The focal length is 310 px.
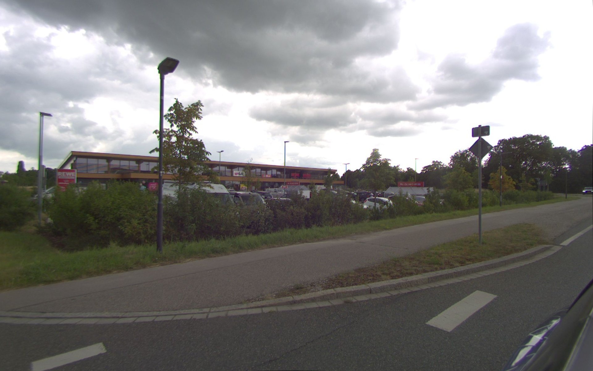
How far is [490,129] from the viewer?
774 centimetres

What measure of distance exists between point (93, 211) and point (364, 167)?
15.7 m

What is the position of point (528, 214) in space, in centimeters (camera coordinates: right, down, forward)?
(1302, 171, 1688)

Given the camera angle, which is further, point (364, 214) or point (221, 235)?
point (364, 214)

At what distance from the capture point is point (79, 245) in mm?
9378

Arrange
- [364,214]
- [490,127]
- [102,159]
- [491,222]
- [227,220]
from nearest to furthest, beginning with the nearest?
1. [490,127]
2. [227,220]
3. [491,222]
4. [364,214]
5. [102,159]

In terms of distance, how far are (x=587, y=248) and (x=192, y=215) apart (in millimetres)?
10354

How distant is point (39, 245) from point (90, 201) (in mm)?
1976

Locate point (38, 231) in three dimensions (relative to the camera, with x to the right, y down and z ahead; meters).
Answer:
(-11.12, 2.10, 13.43)

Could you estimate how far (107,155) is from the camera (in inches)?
2408

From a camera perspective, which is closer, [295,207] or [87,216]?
[87,216]

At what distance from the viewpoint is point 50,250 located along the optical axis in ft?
29.3

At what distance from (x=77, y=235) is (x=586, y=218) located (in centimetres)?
2098

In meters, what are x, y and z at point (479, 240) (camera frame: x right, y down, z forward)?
(5.12, 1.54, 8.42)

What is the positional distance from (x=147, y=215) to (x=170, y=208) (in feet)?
3.66

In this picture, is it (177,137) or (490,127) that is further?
(177,137)

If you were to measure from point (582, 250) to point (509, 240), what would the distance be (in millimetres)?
1323

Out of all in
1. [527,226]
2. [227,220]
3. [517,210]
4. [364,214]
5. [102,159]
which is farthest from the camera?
[102,159]

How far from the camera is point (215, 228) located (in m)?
11.8

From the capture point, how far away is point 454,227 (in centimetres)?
1166

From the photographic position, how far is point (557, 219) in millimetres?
13597

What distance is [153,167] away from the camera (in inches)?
430

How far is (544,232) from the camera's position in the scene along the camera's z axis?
949 centimetres
